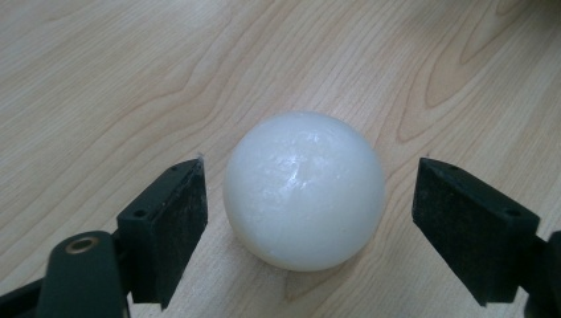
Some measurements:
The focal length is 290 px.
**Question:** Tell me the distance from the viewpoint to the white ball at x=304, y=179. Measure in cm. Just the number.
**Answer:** 10.8

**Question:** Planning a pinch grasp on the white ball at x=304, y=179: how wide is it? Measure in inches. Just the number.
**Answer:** 2.4

